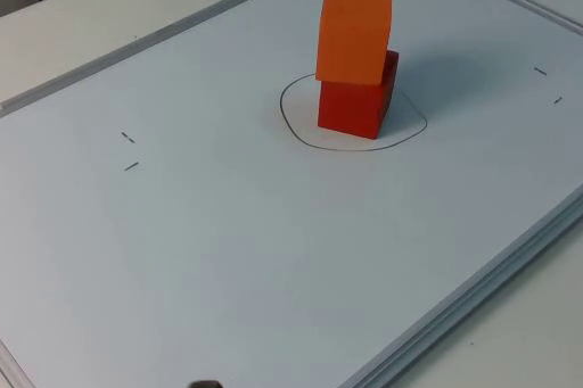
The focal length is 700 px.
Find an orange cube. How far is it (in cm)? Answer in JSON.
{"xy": [354, 33], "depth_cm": 49.3}
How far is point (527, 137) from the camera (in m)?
0.563
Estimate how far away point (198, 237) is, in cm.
50.0
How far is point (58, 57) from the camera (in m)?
0.656
